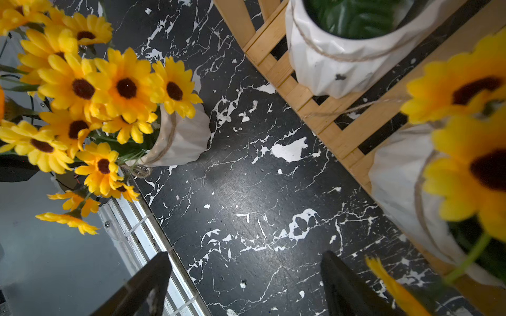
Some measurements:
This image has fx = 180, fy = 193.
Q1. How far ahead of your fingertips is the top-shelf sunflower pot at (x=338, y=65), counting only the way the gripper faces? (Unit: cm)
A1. Looks like 6.3cm.

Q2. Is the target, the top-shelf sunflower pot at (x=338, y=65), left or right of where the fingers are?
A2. I'd say right.

